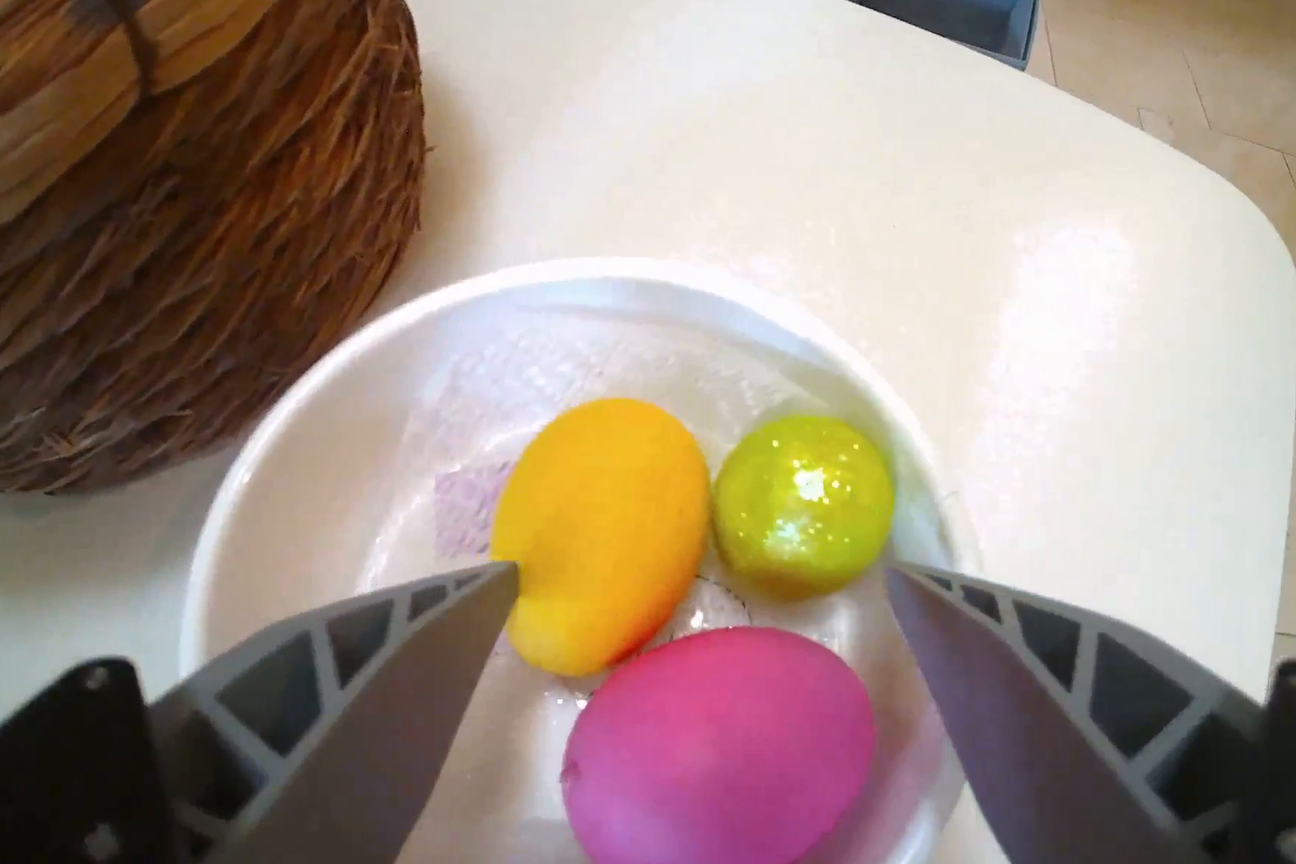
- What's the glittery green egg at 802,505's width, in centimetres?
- 3.5 centimetres
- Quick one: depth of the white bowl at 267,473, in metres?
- 0.129 metres
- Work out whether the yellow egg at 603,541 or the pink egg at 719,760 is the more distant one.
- the yellow egg
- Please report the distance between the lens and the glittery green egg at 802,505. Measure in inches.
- 5.1 inches
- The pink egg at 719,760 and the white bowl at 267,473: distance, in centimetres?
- 9.7 centimetres
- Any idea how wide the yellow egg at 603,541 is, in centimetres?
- 4.1 centimetres
